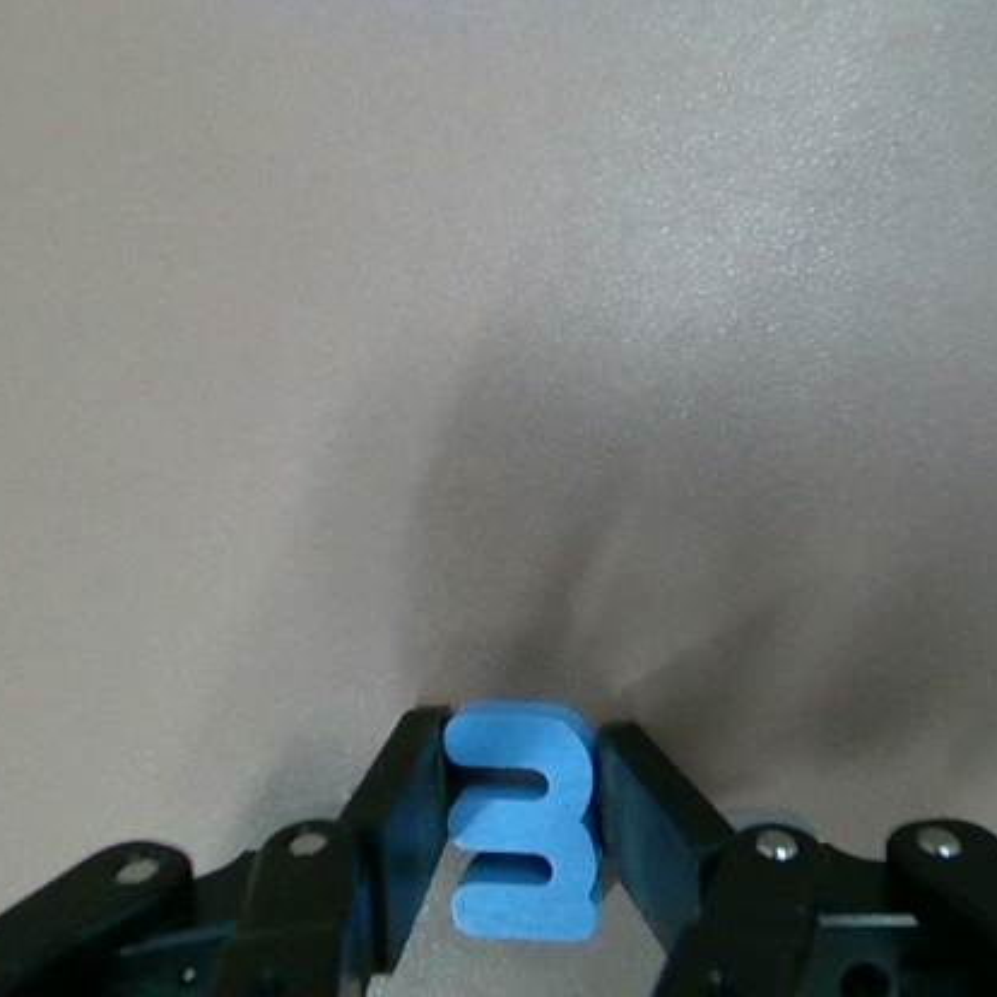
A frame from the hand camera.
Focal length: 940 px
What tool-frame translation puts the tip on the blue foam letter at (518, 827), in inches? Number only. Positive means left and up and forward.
0.0, 0.0, -0.8
